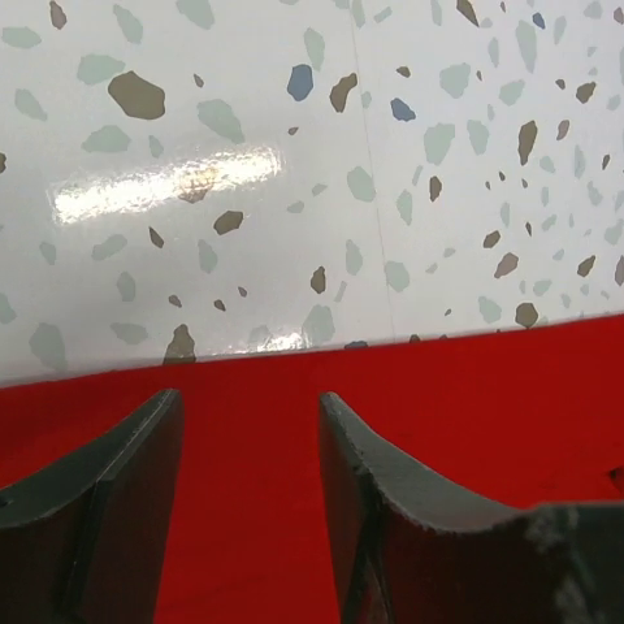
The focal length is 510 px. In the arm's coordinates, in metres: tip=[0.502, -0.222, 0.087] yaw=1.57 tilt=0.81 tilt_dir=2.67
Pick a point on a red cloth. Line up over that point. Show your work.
Red cloth: pixel (525, 416)
Where the gripper would land: (180, 351)
Error right in the picture ≈ 0.220 m
Error up in the picture ≈ -0.061 m
Picture right, in the arm's axes = (cos(yaw), sin(yaw)) = (cos(1.57), sin(1.57)) = (0.001, 1.000)
Picture up, in the arm's axes = (-sin(yaw), cos(yaw)) = (-1.000, 0.001)
Move = error right * picture right + error up * picture up = 0.220 * (0.001, 1.000) + (-0.061) * (-1.000, 0.001) = (0.061, 0.220) m
New position = tip + move = (0.502, -0.222) + (0.061, 0.220) = (0.563, -0.002) m
Length of the move = sqrt(0.061^2 + 0.220^2) = 0.228 m
Already lined up (within 0.02 m)? 0.228 >= 0.02, so no
